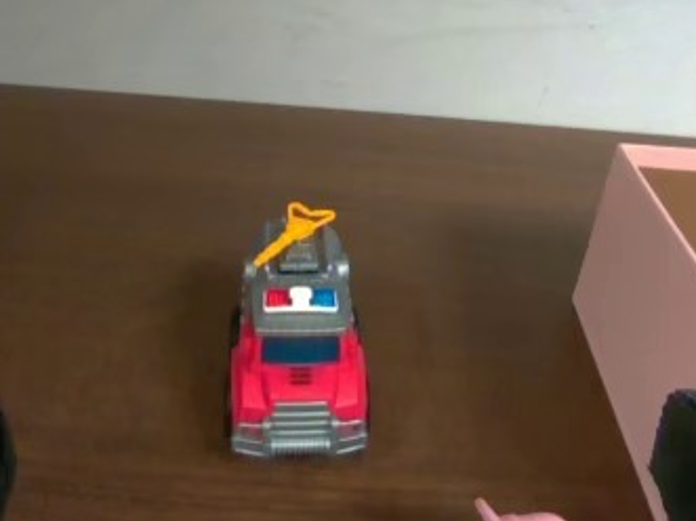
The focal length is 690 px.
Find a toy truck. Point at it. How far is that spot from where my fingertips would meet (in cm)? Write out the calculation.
Where the fingertips would meet: pixel (333, 432), depth ≈ 9.5 cm
Toy truck: pixel (297, 412), depth ≈ 27.8 cm
Forward = object depth - fingertip depth = 27.8 - 9.5 = 18.3 cm
Right of the fingertips ≈ -1.6 cm
Down from the fingertips ≈ 5.7 cm
Straight-line distance = √(forward² + right² + down²) = √(18.3² + (-1.6)² + 5.7²) = 19.2 cm
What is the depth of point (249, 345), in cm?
29.0
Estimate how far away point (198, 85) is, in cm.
63.9
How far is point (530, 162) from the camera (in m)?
0.559
